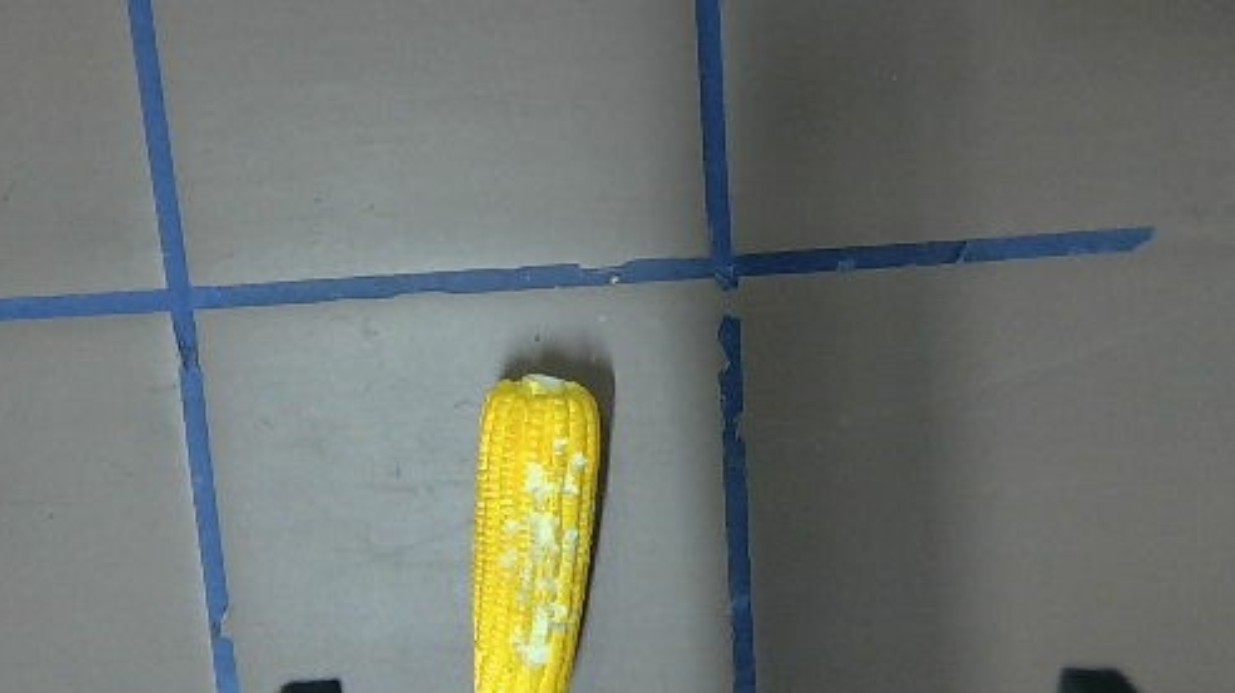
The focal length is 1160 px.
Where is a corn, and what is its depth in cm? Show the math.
Pixel: (540, 420)
Edge pixels: (472, 574), (587, 580)
Apparent size = √((587 − 472)² + (580 − 574)²) = 115 px
Actual size ≈ 4.9 cm
Distance from the camera = focal length × actual size ÷ apparent size = 1160 × 4.9 ÷ 115 = 49.4 cm
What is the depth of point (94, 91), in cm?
48.9
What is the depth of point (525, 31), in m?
0.482
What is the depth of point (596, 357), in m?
0.507
